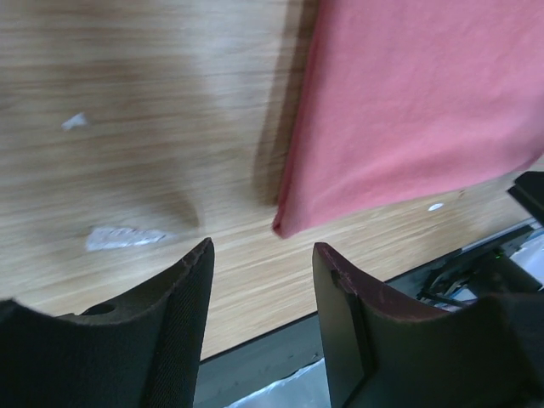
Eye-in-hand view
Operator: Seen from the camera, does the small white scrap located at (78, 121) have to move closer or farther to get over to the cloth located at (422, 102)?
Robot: farther
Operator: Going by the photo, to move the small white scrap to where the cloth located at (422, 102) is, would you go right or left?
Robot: right
